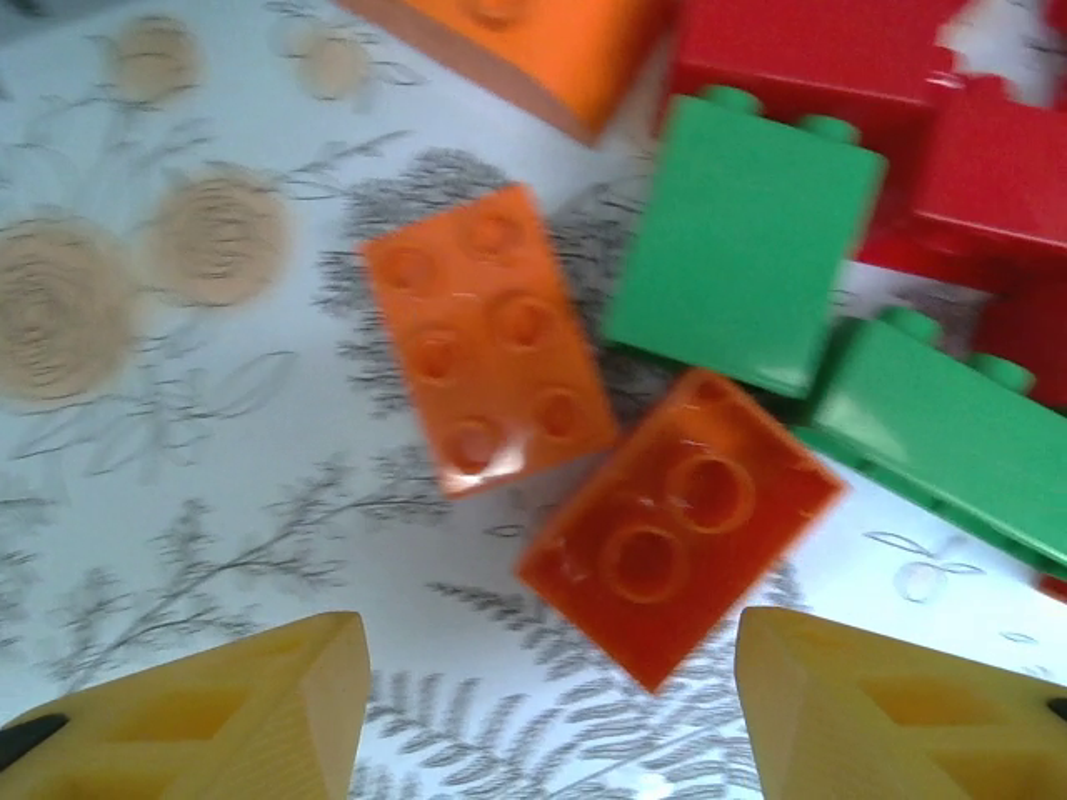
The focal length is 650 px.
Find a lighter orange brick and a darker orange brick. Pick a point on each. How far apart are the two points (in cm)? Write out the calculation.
Lighter orange brick: at (485, 342), depth ≈ 11.1 cm
Darker orange brick: at (676, 525), depth ≈ 11.0 cm
Difference in the image plane ≈ 4.5 cm
Depth difference = 11.1 − 11.0 = 0.1 cm
Total distance = √(difference in the image plane² + depth difference²) = √(4.5² + 0.1²) = 4.5 cm
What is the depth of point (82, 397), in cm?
13.6
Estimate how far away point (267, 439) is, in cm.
13.4
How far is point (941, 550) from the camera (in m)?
0.127
